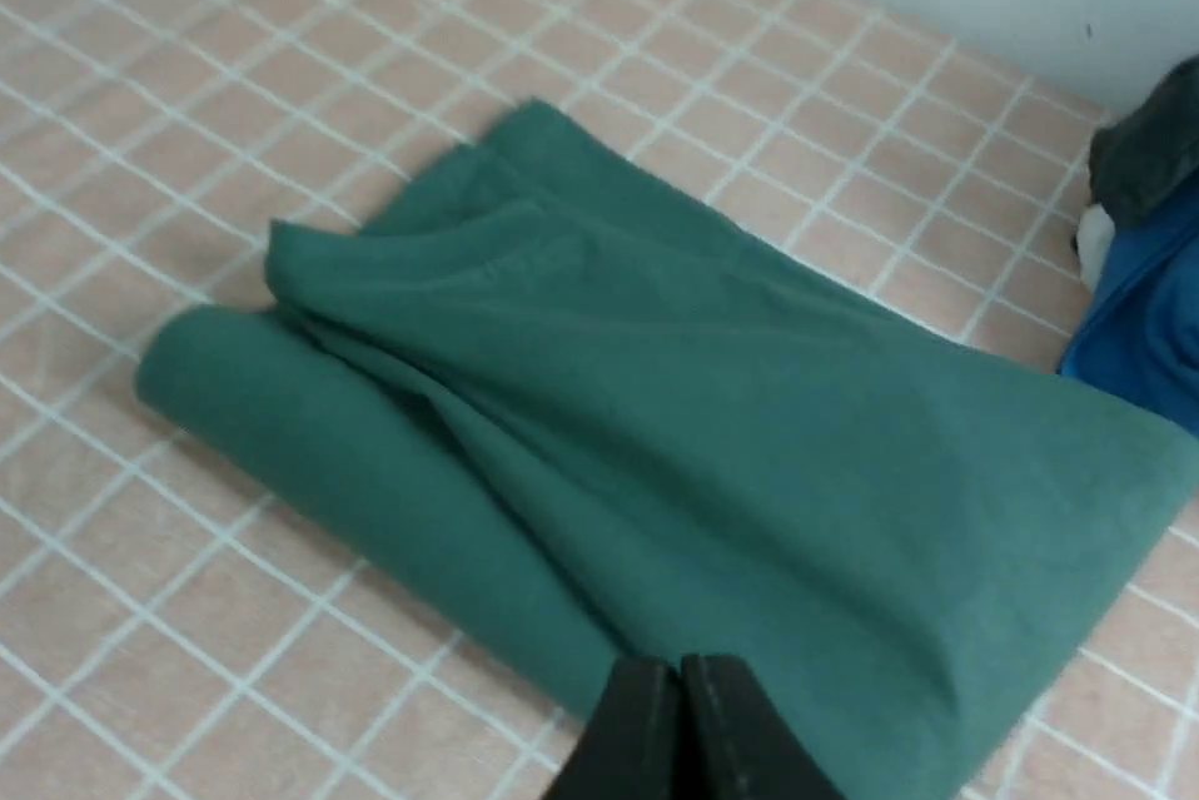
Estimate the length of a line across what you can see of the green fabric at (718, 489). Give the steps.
Real size ≈ 34.1 cm
Opposite edges: (268, 259), (1062, 666)
Apparent size = √((1062 − 268)² + (666 − 259)²) = 892 px
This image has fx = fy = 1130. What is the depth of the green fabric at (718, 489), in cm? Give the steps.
Depth = focal length × real size ÷ apparent size = 1130 × 34.1 ÷ 892 = 43.2 cm
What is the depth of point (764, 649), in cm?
38.8
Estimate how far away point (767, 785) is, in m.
0.088
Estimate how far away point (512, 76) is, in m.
0.609
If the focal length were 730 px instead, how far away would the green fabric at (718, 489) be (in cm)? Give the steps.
Depth = focal length × real size ÷ apparent size = 730 × 34.1 ÷ 892 = 27.9 cm
